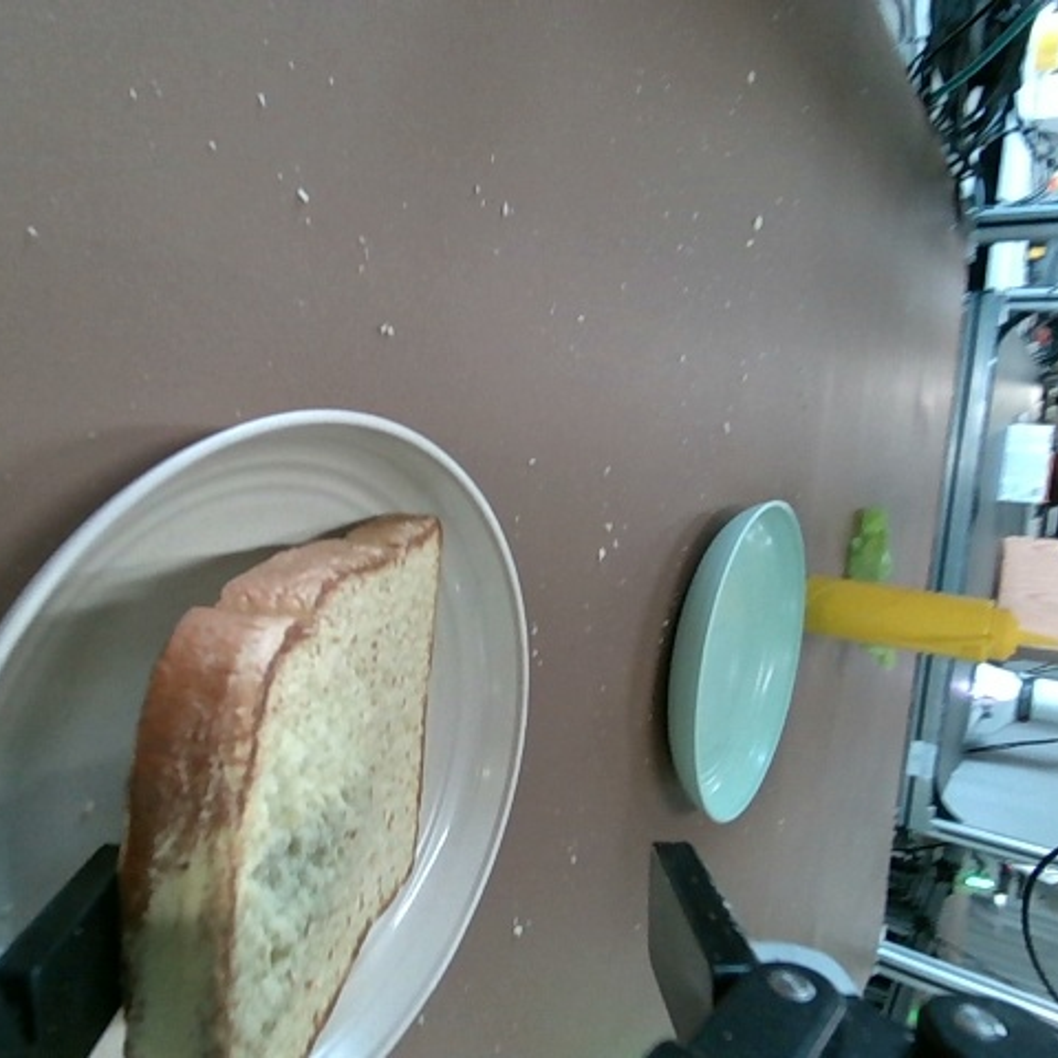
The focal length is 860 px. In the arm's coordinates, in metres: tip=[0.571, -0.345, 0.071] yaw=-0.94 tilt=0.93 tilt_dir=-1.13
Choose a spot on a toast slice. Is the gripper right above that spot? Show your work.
Toast slice: pixel (285, 816)
Where the gripper would land: (323, 825)
Error right in the image ≈ -0.015 m
Error up in the image ≈ 0.012 m
Image right, in the arm's axes = (cos(yaw), sin(yaw)) = (cos(-0.94), sin(-0.94)) = (0.590, -0.808)
Image up, in the arm's axes = (-sin(yaw), cos(yaw)) = (0.808, 0.590)
Move = error right * image right + error up * image up = -0.015 * (0.590, -0.808) + 0.012 * (0.808, 0.590) = (0.001, 0.019) m
Target = tip + move = (0.571, -0.345) + (0.001, 0.019) = (0.572, -0.326) m
Distance to move = sqrt(0.001^2 + 0.019^2) = 0.019 m
Lined up (within 0.02 m)? 0.019 < 0.02, so yes
